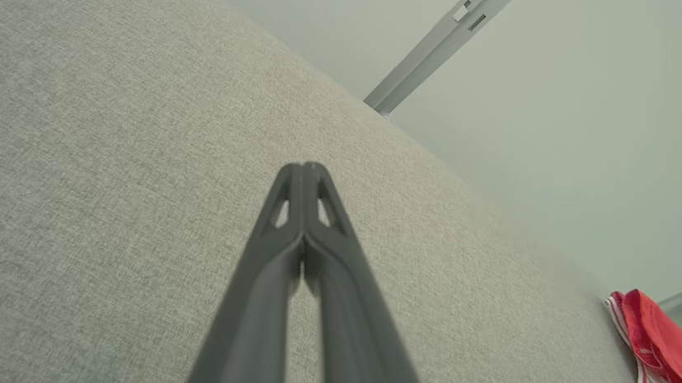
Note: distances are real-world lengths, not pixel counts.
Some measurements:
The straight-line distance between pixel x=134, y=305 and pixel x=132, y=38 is 0.19 m.
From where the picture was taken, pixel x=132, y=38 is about 0.26 m away.
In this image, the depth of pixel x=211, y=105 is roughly 0.27 m.
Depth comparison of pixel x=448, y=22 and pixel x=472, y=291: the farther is pixel x=448, y=22.
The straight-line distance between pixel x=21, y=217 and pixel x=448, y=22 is 0.73 m.
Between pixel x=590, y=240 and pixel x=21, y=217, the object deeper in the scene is pixel x=590, y=240.
